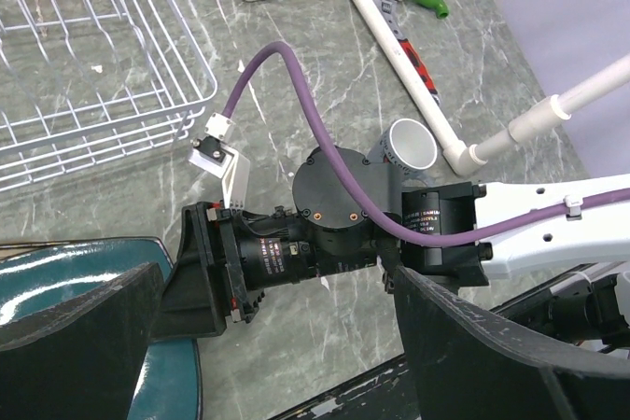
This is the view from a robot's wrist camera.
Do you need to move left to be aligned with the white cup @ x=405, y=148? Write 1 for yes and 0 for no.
0
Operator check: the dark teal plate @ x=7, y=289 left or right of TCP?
left
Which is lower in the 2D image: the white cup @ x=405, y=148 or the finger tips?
the finger tips
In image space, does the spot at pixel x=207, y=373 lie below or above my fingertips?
below
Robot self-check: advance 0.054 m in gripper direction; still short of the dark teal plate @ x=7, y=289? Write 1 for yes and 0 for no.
1
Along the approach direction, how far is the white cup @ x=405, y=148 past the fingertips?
31.5 cm
